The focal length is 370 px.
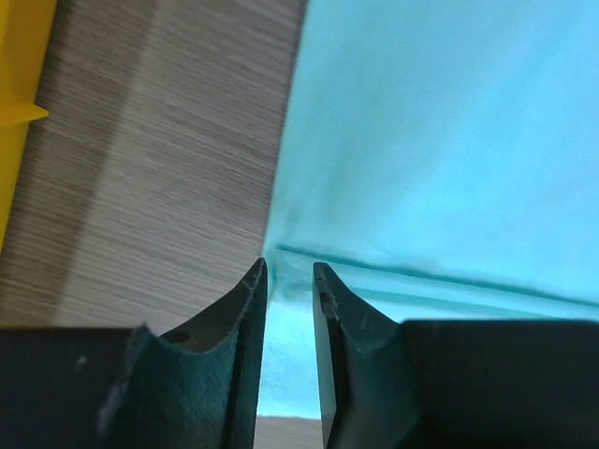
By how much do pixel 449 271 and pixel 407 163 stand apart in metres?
0.066

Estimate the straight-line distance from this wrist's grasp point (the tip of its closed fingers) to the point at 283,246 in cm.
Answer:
3.2

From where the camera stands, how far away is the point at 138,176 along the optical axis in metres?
0.160

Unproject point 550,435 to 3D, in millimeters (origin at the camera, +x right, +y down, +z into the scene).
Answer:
(20, 16, 29)

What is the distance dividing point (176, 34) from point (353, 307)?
119 mm

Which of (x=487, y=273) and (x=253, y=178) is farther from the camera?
(x=487, y=273)

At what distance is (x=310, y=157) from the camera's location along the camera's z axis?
16.2 cm

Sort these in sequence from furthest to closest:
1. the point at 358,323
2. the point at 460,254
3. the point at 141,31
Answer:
the point at 460,254 → the point at 141,31 → the point at 358,323

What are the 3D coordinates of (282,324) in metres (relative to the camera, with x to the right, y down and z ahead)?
(-0.010, 0.053, 0.198)

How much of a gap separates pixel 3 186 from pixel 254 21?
0.391 feet

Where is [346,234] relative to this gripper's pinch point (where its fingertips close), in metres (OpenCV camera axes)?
(0.026, -0.014, 0.030)

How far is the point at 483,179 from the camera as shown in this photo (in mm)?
171

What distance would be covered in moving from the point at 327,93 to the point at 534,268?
145 mm

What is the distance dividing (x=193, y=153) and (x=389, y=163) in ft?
0.284

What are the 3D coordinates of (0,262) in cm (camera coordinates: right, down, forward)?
(-14.2, 1.7, 17.2)

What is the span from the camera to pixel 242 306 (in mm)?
98

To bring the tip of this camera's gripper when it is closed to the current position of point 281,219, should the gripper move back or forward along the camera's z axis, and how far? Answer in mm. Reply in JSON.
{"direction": "forward", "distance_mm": 24}

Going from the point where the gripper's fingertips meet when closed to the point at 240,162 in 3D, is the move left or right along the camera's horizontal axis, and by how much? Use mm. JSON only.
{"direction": "left", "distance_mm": 23}

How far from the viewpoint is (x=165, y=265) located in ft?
0.588

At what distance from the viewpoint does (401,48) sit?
14.5 centimetres

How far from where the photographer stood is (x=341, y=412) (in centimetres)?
6.6

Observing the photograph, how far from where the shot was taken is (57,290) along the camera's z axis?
181 millimetres

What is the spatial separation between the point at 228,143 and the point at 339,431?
0.120 meters

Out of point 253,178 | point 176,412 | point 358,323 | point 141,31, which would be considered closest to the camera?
point 176,412

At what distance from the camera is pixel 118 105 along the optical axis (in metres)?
0.147

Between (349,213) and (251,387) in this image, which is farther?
(349,213)
